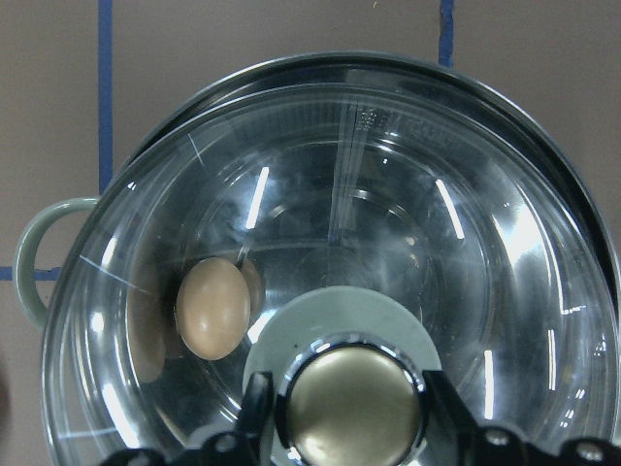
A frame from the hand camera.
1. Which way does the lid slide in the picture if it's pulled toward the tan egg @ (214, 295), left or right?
left
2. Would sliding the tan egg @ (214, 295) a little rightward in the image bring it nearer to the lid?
yes
